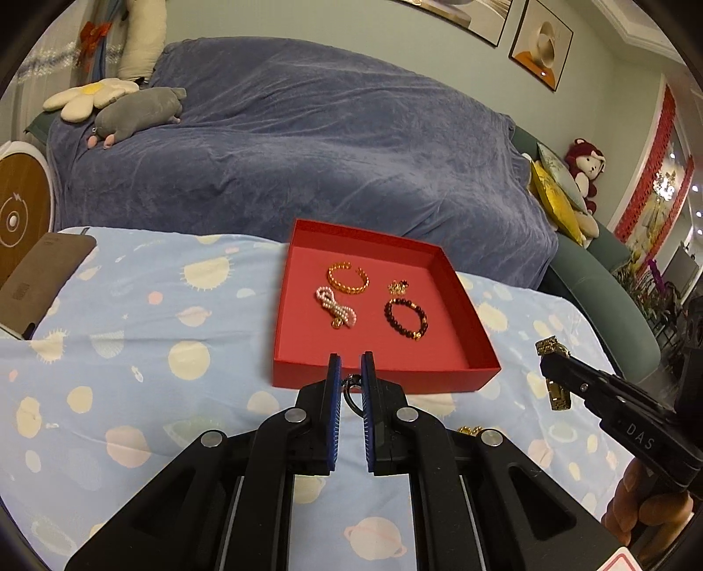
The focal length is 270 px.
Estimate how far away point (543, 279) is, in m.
1.07
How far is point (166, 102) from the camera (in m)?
0.70
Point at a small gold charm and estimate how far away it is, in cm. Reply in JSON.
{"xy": [398, 287], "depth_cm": 40.1}
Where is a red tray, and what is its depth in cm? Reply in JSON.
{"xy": [395, 357], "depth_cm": 30.5}
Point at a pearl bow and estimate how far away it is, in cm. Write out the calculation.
Pixel: (335, 308)
Edges: (315, 291), (351, 327)
Apparent size = sqrt((351 - 315)^2 + (327 - 291)^2) = 51 px
Physical size: about 6.4 cm
Depth = focal length * physical size / apparent size = 270 * 6.4 / 51 = 33.9 cm
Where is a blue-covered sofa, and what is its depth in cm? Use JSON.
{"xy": [307, 154], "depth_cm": 77.4}
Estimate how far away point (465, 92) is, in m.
1.19
